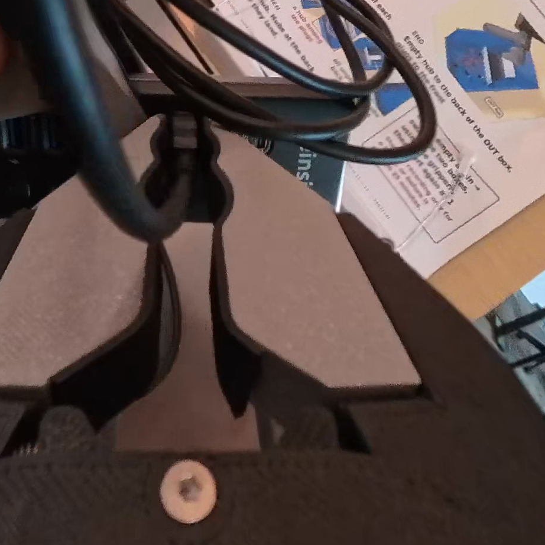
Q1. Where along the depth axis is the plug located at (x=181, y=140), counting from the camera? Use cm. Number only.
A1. 13

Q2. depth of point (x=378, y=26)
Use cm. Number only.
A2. 16

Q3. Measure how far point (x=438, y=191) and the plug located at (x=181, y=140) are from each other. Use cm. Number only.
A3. 26

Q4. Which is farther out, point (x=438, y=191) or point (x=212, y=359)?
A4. point (x=438, y=191)

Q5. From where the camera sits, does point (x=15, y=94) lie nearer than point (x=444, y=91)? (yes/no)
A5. Yes

